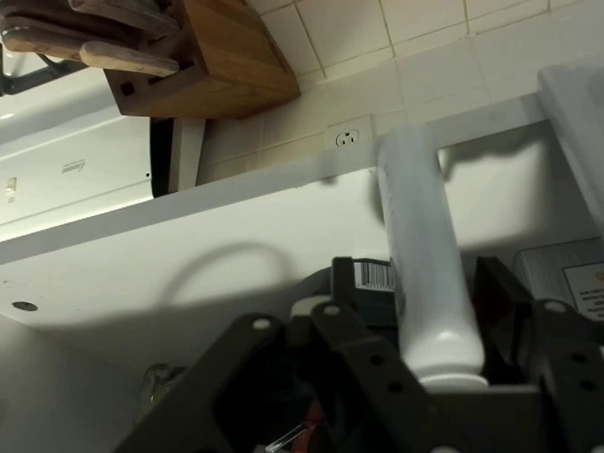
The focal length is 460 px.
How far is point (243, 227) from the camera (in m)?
0.252
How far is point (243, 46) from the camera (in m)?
0.566
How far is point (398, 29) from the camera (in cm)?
68.3
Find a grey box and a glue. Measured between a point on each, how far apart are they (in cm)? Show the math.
Grey box: at (597, 289), depth ≈ 25.7 cm
Glue: at (428, 245), depth ≈ 16.0 cm
Difference across the image ≈ 11.7 cm
Depth difference = 25.7 − 16.0 = 9.7 cm
Straight-line distance = √(difference across the image² + depth difference²) = √(11.7² + 9.7²) = 15.2 cm
